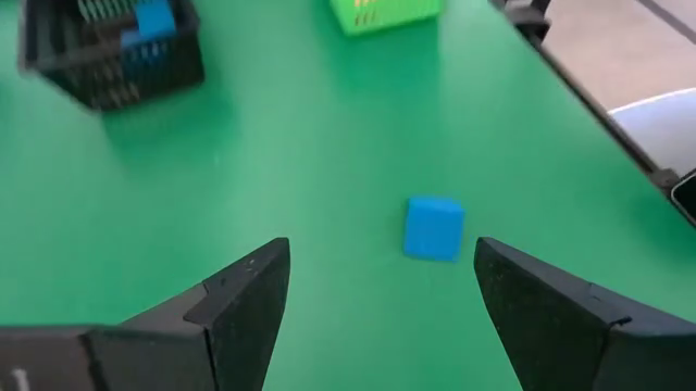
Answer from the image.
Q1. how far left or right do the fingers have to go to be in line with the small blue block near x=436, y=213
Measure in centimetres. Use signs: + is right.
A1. +4

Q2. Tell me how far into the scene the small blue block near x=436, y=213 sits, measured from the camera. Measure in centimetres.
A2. 20

